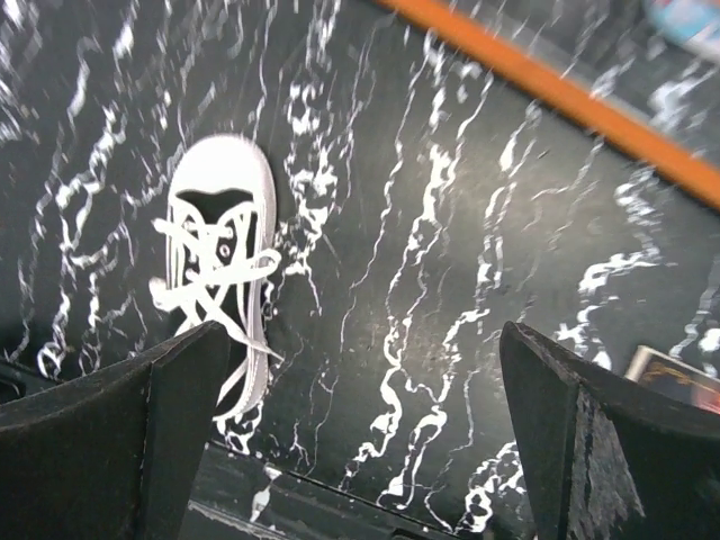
closest to cam between the point at (222, 289) and the point at (25, 255)?

The point at (222, 289).

When you look at this photo, can you tell me which of the two, the point at (368, 57) or the point at (213, 399), is positioned farther away from the camera that took it?

The point at (368, 57).

What is the direct line distance between the point at (599, 339) and the point at (213, 399)? Round it. Say it as you would aloud.

Thirty-six centimetres.

